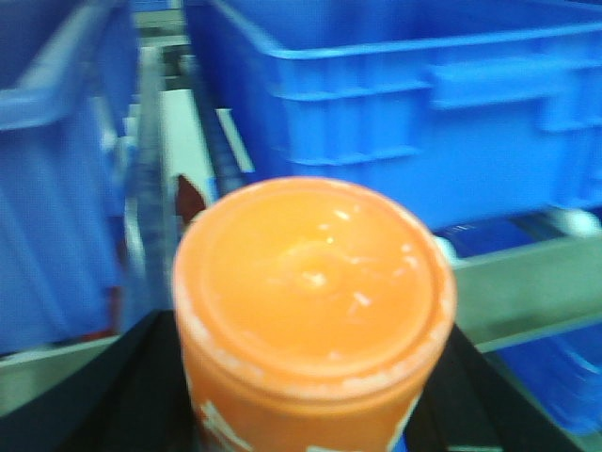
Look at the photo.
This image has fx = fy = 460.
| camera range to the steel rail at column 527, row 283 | 37.4 cm. |
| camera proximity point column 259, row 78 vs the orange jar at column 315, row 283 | The orange jar at column 315, row 283. |
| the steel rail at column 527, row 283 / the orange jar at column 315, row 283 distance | 34.9 cm. |
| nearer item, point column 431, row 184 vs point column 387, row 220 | Point column 387, row 220. |
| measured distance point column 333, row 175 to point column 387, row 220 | 26.1 cm. |
